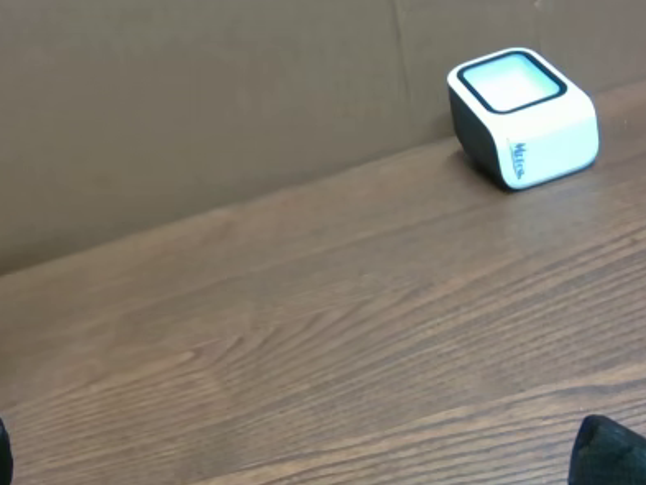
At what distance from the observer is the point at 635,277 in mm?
355

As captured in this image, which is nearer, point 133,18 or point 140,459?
point 140,459

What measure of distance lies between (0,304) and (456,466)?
1.676ft

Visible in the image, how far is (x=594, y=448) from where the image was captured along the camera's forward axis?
3.31 inches

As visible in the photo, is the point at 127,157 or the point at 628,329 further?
the point at 127,157

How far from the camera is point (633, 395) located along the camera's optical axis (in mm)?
281

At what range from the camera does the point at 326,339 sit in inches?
14.80

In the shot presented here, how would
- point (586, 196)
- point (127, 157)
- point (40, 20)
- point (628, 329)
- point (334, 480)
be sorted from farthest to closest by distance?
point (127, 157) → point (40, 20) → point (586, 196) → point (628, 329) → point (334, 480)

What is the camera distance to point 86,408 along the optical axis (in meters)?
0.373

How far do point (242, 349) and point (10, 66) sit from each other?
41.5 centimetres

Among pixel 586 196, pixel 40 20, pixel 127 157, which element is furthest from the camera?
pixel 127 157

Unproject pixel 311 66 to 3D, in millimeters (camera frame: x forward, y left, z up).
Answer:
(582, 14, 190)

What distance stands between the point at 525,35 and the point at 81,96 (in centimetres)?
48.5

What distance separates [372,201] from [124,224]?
316mm

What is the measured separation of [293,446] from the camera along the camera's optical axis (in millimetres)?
302

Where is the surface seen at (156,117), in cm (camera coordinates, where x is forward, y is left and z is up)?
(59.1, 18.7, 14.1)

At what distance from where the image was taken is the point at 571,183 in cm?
47.3

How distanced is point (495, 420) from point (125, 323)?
320 mm

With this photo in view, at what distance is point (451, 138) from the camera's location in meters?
0.617

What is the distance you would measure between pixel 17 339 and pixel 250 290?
23.7cm

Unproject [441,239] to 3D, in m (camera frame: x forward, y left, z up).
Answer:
(0.451, -0.097, 0.003)

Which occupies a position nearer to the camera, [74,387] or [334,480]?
[334,480]

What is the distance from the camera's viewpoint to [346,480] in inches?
10.84
